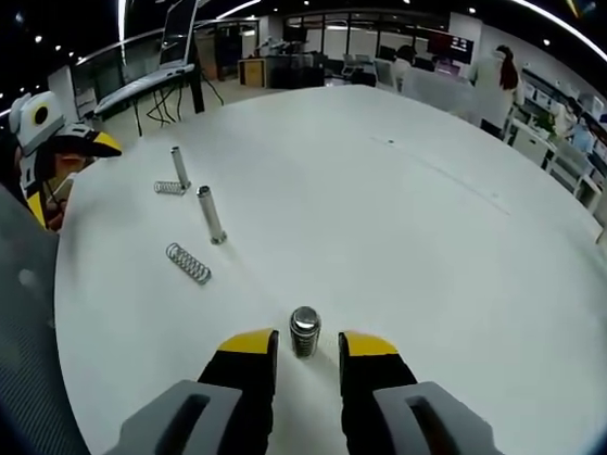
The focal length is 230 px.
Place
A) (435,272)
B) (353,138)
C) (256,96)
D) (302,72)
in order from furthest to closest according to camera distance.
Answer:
(302,72) → (256,96) → (353,138) → (435,272)

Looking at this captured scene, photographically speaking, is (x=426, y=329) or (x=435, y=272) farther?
(x=435, y=272)

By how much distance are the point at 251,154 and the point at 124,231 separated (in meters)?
0.219

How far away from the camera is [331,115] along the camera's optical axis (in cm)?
50.2

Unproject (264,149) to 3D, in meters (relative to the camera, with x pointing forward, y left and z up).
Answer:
(0.354, 0.063, 0.127)

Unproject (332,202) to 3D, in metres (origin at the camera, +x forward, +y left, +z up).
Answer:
(0.256, -0.033, 0.028)

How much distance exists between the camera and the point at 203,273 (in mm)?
182

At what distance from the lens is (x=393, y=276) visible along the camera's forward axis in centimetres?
18.6

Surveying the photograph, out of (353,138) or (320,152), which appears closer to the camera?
(320,152)

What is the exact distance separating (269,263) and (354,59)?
19.538ft

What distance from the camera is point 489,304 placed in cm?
15.8

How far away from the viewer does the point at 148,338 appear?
136 millimetres

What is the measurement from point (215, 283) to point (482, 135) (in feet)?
2.922

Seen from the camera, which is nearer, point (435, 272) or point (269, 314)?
point (269, 314)

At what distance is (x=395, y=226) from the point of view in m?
0.231

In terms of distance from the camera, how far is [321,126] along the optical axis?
440mm

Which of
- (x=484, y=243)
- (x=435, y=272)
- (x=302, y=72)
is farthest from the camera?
(x=302, y=72)

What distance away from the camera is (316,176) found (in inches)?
11.64

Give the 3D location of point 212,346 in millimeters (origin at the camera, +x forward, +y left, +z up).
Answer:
(139, 65, -85)

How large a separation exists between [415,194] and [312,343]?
240mm

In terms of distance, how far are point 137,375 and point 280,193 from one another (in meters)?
0.237

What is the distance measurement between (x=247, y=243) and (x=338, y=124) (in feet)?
1.184

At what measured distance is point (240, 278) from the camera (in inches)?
7.20
